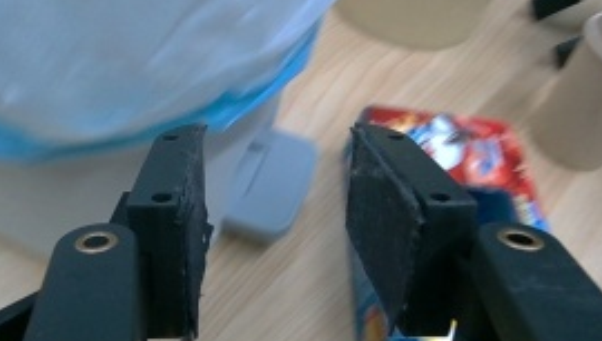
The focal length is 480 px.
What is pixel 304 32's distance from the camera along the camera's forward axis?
0.508 feet

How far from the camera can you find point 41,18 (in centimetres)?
9.7

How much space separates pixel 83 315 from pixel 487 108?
36.8 cm

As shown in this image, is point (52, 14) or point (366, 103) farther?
point (366, 103)

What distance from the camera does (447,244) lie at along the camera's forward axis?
0.276 feet

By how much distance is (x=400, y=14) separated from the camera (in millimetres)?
387

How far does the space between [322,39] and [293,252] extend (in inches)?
8.00

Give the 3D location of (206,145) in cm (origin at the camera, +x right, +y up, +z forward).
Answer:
(-3.4, 0.9, 16.9)

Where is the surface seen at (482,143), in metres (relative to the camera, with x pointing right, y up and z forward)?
(0.101, 0.015, 0.286)

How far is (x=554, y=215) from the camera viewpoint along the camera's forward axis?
1.060 feet

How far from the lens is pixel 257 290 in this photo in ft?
0.82

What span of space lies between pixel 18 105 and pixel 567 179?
1.121 feet

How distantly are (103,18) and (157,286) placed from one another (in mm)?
59

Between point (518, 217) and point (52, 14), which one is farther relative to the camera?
point (518, 217)

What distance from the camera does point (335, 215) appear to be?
29.0cm

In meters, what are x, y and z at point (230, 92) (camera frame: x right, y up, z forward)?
(-0.022, 0.024, 0.148)

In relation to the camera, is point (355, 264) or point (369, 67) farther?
point (369, 67)

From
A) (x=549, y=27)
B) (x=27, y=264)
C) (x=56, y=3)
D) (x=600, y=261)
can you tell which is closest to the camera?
(x=56, y=3)

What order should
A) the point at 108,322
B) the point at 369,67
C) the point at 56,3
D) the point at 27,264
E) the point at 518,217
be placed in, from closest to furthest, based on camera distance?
1. the point at 108,322
2. the point at 56,3
3. the point at 27,264
4. the point at 518,217
5. the point at 369,67

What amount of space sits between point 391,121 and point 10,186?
0.650 feet

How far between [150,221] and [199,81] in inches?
2.27

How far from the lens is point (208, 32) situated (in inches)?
4.65

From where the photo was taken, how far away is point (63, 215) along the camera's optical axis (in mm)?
184
